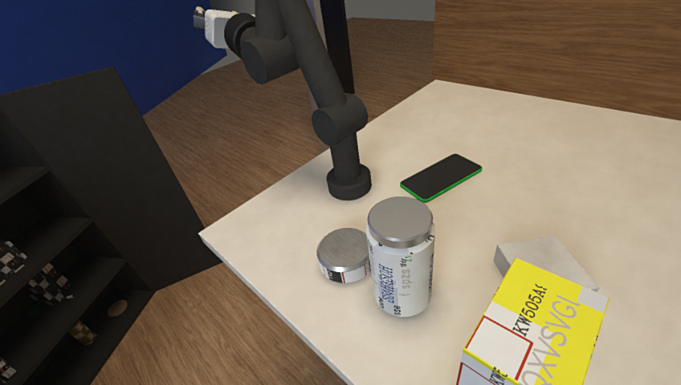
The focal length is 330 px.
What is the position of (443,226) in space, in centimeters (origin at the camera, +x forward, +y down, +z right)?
(53.0, 5.6, 16.8)

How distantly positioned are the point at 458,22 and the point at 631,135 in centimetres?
48.1

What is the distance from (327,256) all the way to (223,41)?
416 mm

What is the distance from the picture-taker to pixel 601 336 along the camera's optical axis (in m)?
0.368

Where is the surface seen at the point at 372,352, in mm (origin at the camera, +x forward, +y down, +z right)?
(389, 192, 38)

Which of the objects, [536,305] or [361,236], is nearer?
[536,305]

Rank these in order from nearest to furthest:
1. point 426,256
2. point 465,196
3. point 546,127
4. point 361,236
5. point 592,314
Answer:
point 592,314 < point 426,256 < point 361,236 < point 465,196 < point 546,127

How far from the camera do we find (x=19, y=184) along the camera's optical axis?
1062mm

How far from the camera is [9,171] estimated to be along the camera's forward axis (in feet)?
3.766

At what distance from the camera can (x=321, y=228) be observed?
1.852 ft

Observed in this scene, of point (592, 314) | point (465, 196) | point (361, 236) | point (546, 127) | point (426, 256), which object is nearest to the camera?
point (592, 314)

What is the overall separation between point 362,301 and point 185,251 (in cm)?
137.7

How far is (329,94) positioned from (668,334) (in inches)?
20.30

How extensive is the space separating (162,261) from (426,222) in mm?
1552

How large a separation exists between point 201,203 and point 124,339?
36.15 inches

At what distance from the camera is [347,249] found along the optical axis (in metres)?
0.473

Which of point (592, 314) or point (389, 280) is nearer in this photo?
point (592, 314)

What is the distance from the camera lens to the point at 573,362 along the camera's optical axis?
0.191 m

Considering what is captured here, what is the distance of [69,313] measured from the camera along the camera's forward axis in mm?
1254

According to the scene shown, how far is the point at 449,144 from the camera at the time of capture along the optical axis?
2.341 ft

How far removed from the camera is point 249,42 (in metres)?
0.472

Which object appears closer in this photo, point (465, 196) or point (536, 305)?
point (536, 305)

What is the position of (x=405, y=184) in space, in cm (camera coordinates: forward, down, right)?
(61.3, -1.4, 12.3)
